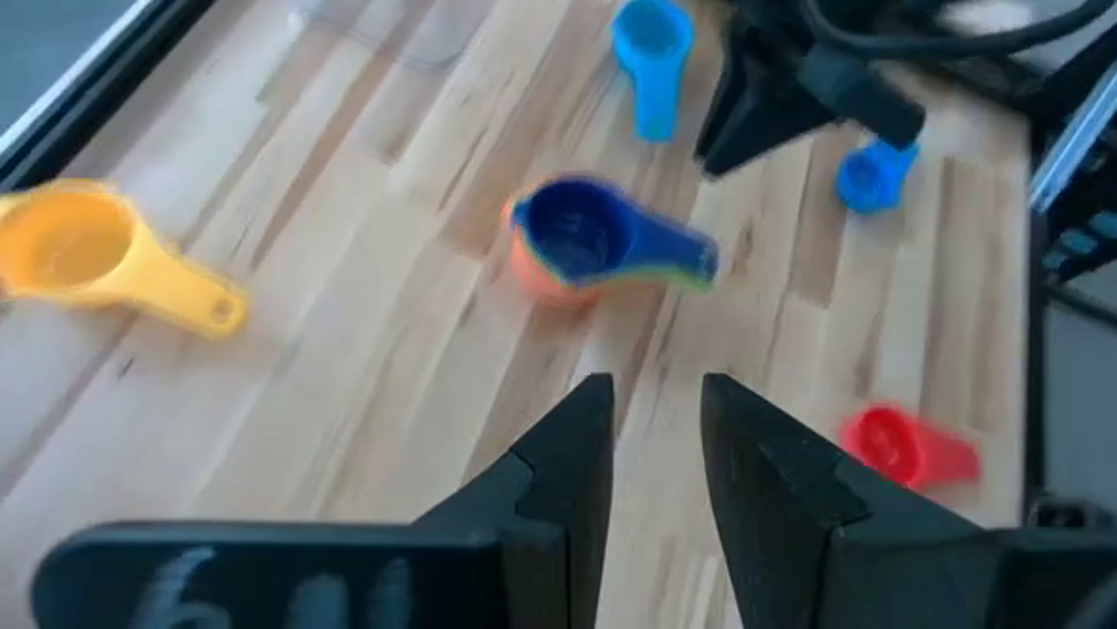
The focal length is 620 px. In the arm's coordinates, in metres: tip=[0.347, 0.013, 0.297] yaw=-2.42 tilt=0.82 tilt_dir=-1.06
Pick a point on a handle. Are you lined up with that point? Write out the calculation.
Handle: at (182, 292)
Where the gripper would land if it went straight down: (522, 537)
Offset right in the picture ≈ -0.211 m
Offset up in the picture ≈ 0.127 m
Picture right, in the arm's axes = (cos(yaw), sin(yaw)) = (cos(-2.42), sin(-2.42)) = (-0.751, -0.661)
Picture up, in the arm's axes = (-sin(yaw), cos(yaw)) = (0.661, -0.751)
Move = offset right × picture right + offset up × picture up = -0.211 × (-0.751, -0.661) + 0.127 × (0.661, -0.751) = (0.242, 0.044) m
Target = tip + move = (0.347, 0.013) + (0.242, 0.044) = (0.589, 0.057) m
Distance to move = √(0.242² + 0.044²) = 0.246 m
Lined up (within 0.02 m)? 0.246 ≥ 0.02, so no
